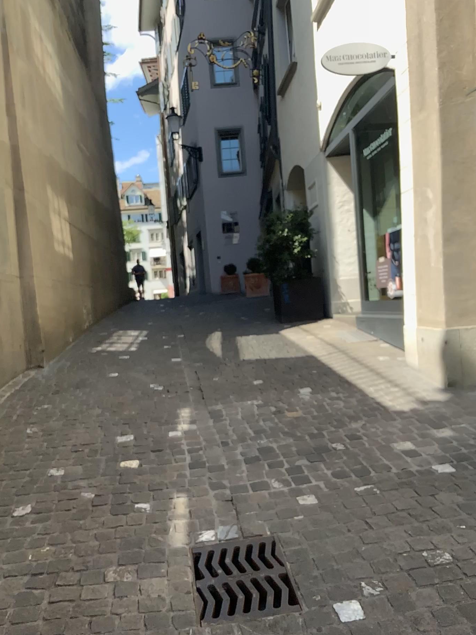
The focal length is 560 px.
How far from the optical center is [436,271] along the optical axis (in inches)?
168

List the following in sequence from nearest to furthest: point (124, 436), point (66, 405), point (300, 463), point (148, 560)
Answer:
point (148, 560), point (300, 463), point (124, 436), point (66, 405)

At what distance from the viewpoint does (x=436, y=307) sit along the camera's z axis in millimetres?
4302

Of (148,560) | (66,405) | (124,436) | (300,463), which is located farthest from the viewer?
(66,405)

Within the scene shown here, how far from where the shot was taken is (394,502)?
2.64 m

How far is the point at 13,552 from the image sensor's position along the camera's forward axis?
2.43 m

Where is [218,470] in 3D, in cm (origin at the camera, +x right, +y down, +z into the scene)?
(-11, 86, 316)

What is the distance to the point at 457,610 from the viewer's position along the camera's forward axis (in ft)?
6.27

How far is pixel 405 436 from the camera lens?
3.40 meters

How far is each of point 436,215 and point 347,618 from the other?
125 inches

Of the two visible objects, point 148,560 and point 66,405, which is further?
point 66,405

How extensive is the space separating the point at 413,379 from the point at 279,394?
108 cm

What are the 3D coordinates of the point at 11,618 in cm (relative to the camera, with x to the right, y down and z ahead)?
(-81, 108, 202)

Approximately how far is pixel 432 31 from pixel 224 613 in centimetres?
423

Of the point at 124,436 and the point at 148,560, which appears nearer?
the point at 148,560

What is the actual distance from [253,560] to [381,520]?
61cm

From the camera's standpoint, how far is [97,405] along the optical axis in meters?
4.42

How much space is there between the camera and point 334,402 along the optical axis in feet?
13.5

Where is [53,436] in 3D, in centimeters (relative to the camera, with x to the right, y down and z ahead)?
(-124, 80, 377)

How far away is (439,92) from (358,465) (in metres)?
2.94

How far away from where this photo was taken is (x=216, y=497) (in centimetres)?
285

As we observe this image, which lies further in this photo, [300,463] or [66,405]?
[66,405]

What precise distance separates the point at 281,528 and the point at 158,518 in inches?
23.4
